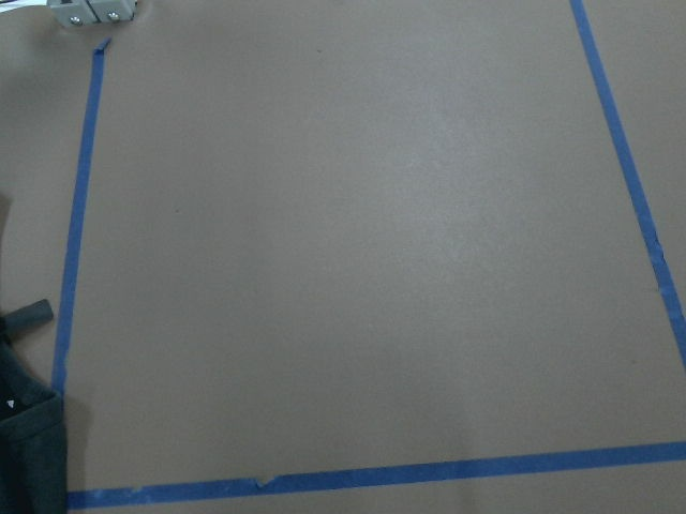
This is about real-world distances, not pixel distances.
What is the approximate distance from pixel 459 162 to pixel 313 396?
195 mm

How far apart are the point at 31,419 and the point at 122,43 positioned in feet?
1.00

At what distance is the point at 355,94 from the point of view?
390 millimetres

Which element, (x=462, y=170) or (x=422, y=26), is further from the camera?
(x=422, y=26)

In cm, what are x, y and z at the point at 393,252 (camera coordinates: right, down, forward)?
(3.4, -0.2, 33.9)

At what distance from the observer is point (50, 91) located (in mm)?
407

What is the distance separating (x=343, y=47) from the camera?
408 millimetres

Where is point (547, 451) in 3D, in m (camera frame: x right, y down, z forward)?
(0.118, 0.114, 0.288)

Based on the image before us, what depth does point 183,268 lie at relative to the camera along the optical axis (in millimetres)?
343

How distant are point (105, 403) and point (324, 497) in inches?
5.83

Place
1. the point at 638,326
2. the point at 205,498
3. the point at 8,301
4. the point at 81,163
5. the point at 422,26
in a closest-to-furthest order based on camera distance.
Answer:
the point at 205,498 → the point at 638,326 → the point at 8,301 → the point at 81,163 → the point at 422,26

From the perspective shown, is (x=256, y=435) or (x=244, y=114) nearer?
(x=256, y=435)

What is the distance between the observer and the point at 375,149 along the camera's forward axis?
0.37 m

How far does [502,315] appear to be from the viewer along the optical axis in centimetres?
31.9

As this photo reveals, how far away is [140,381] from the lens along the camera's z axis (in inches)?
12.39

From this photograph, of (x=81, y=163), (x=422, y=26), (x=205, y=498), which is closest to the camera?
(x=205, y=498)

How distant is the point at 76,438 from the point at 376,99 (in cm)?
31.3

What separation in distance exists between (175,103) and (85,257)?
0.459 feet

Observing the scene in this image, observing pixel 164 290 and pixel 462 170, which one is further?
pixel 462 170

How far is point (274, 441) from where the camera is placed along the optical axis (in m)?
0.30

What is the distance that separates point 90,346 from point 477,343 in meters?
0.25

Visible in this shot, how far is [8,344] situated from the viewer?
0.33 metres

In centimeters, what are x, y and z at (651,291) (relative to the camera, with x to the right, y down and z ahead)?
(19.8, 2.4, 31.9)
